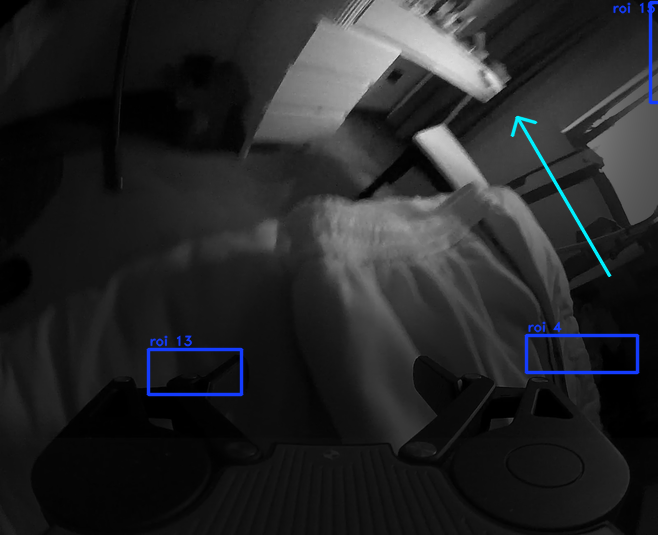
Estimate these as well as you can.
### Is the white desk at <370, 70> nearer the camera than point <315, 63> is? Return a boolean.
false

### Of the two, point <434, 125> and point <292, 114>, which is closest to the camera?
point <292, 114>

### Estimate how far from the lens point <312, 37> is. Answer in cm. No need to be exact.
65

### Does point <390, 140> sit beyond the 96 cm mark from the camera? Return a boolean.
true

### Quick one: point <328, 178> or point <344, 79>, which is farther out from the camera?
point <328, 178>

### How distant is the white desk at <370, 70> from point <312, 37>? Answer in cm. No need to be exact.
30

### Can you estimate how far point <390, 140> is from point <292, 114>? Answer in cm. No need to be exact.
99

